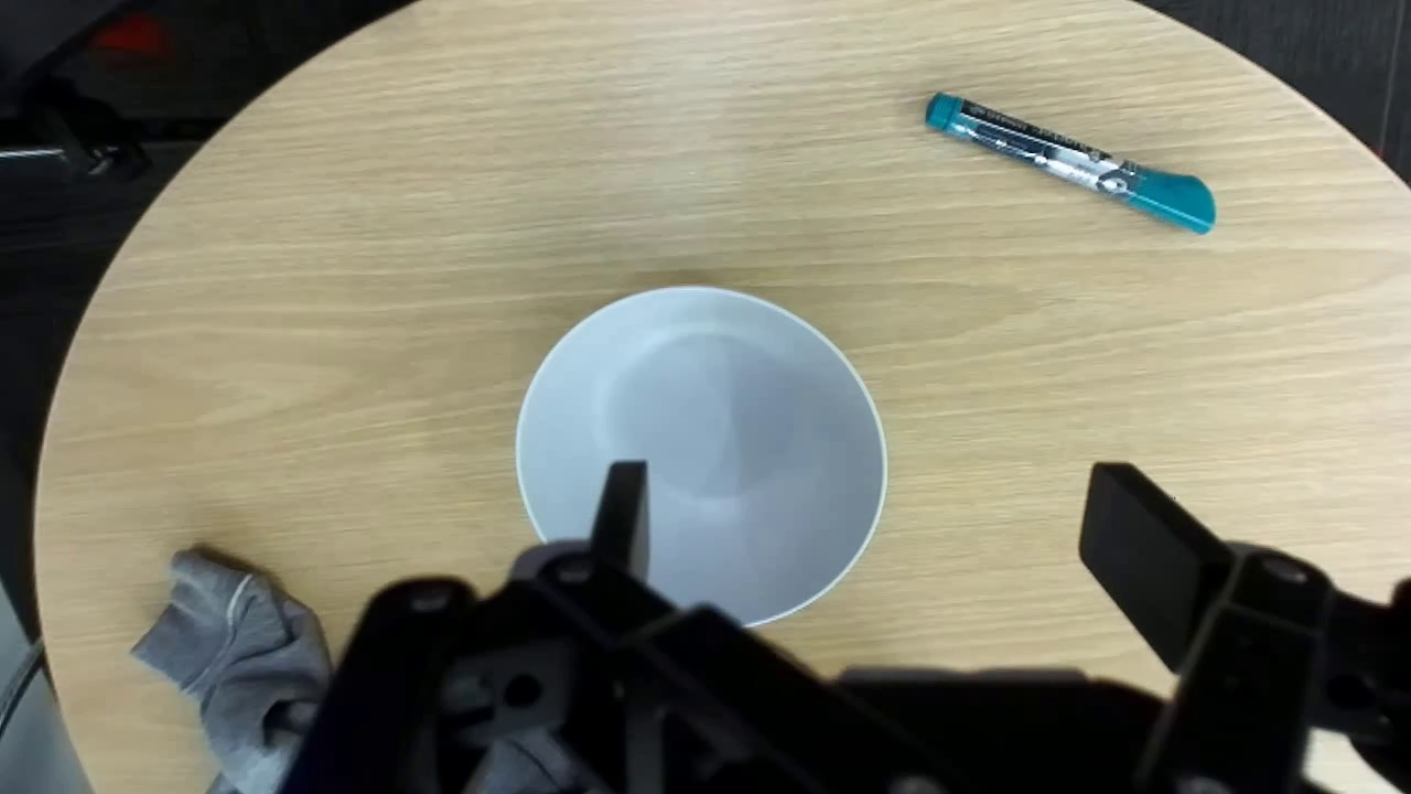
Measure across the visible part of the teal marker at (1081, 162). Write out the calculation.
Physical size ≈ 13.9 cm
Opposite edges: (928, 105), (1215, 212)
Size in the image = √((1215 - 928)² + (212 - 105)²) = 306 px
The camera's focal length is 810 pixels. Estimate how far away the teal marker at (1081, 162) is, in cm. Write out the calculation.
Distance = focal length · physical size / size in the image = 810 · 13.9 / 306 = 36.8 cm
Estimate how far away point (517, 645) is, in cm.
11.1
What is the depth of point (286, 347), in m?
0.44
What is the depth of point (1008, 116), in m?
0.37
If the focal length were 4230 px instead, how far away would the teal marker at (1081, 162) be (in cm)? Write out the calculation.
Distance = focal length · physical size / size in the image = 4230 · 13.9 / 306 = 192.1 cm
